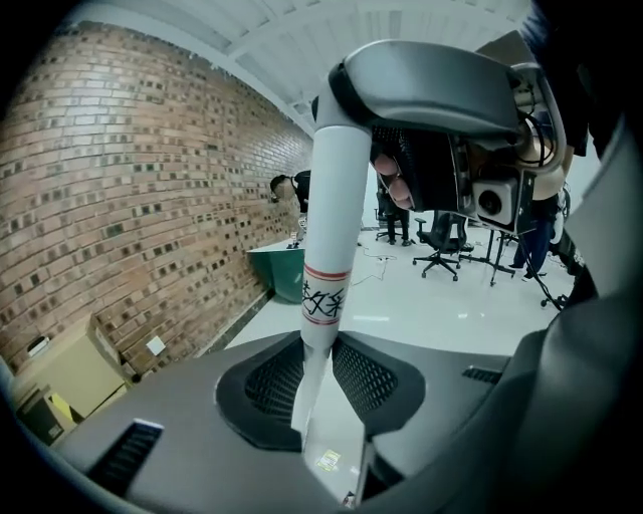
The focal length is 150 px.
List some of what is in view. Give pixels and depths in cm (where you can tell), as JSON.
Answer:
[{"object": "green table", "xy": [281, 271], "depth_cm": 120.6}, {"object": "white handle", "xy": [327, 250]}]

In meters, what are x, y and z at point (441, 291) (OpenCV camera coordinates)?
(1.301, 0.429, 1.253)

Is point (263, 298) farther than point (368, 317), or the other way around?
point (263, 298)

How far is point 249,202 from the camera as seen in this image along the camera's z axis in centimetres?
138.4

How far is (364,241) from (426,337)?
2.576m

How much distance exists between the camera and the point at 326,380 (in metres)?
0.739

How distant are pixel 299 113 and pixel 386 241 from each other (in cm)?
303.5

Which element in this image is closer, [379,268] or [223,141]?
[223,141]

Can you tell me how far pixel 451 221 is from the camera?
127.3 cm

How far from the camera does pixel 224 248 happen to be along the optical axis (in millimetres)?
1118

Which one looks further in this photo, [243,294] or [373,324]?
[243,294]

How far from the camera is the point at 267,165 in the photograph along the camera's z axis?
1.634 metres

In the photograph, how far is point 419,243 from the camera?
2.674 meters

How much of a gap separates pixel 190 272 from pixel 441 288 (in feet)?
7.295

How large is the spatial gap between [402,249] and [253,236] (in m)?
2.435

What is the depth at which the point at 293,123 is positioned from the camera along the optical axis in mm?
2226

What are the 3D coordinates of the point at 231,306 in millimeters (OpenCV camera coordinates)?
(-700, 483, 1146)

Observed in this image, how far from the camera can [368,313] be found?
48.02 inches
